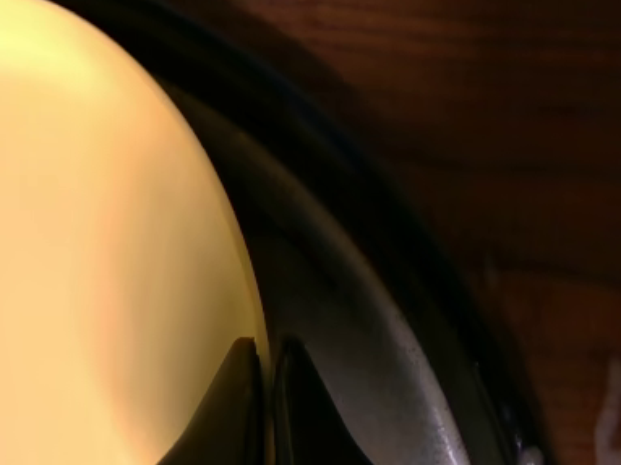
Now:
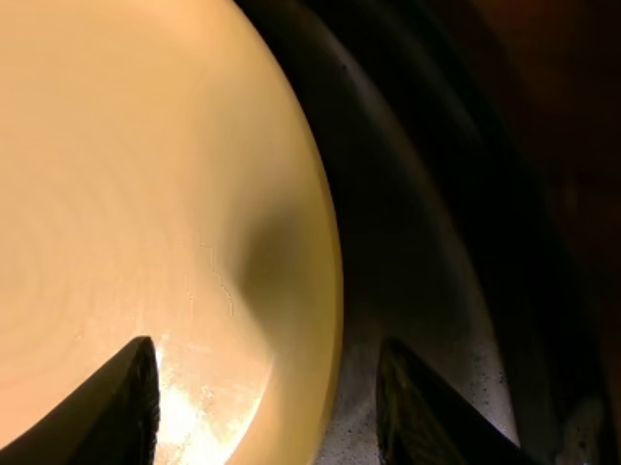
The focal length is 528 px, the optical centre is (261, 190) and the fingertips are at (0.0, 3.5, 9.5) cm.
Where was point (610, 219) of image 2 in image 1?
[525, 292]
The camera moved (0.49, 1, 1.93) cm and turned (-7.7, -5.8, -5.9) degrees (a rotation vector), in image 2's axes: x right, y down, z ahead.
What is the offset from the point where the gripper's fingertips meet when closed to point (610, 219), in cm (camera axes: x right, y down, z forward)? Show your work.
In image 1: (525, 292)
Lens distortion: small
Without the rotation = (525, 292) rotated by (7.7, 5.8, 5.9) degrees = (580, 254)
Parallax in y = 254 - 219 = 35 px
Pixels from centre = 254 - 190 = 64 px
Depth = (focal length · move down - pixels from centre · move ahead) / parallax = (528 · 1 - 64 · 1.93) / 35 = (528 - 123.52) / 35 = 404.48 / 35 = 11.6 cm
Right of the camera = (x - centre x) · depth / focal length = (610 - 261) · 11.6 / 528 = 7.7 cm
Down from the camera = (y - centre y) · depth / focal length = (219 - 190) · 11.6 / 528 = 0.6 cm
From the fingertips = (right, down, depth) - fingertips = (7.7, 0.6, 11.6) - (0.0, 3.5, 9.5) = (7.7, -2.9, 2.1) cm
Between the fingers? no
